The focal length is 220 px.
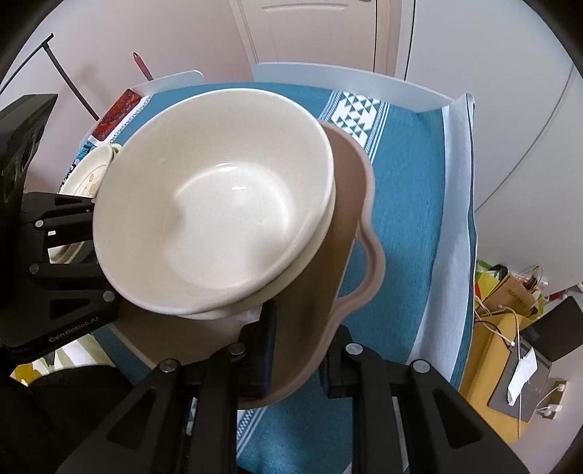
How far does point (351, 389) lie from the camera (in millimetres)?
65

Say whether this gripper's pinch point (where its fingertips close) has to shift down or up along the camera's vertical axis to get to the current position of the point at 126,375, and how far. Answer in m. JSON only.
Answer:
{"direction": "down", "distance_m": 0.079}

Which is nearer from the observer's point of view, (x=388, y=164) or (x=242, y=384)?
(x=242, y=384)

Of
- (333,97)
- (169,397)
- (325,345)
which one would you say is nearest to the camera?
(169,397)

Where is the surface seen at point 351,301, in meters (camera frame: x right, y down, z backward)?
(0.022, 0.020, -0.081)

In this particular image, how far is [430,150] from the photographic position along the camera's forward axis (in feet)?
0.588

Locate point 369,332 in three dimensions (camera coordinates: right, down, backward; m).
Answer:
(0.051, 0.055, -0.135)

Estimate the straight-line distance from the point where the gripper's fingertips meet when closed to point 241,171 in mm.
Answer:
92

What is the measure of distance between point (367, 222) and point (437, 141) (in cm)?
17.4

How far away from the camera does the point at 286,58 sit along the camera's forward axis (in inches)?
9.86

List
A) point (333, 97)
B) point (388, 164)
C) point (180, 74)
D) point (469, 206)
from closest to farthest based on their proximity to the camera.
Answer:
point (469, 206)
point (388, 164)
point (333, 97)
point (180, 74)

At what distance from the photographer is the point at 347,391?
6.5 centimetres

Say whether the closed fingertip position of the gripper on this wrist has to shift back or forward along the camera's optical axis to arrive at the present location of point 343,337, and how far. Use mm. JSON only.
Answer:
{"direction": "back", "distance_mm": 43}

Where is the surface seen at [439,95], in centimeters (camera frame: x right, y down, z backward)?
(16.6, -17.2, -16.7)

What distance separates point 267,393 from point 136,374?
157mm

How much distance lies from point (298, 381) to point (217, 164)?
0.134m

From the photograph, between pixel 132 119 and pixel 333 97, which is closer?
pixel 333 97

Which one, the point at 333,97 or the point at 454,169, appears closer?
the point at 454,169

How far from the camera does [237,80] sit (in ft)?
0.900

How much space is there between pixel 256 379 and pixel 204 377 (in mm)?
18

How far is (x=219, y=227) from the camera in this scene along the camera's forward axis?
0.129 meters

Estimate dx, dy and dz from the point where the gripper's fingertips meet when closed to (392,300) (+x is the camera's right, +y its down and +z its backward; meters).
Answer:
(0.068, -0.001, -0.012)

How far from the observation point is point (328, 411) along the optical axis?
11.5cm

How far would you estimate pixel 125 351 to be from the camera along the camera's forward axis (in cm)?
14.6

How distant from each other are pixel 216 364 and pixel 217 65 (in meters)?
0.398

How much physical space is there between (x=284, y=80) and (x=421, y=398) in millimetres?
346

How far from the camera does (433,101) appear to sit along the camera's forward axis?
0.579 feet
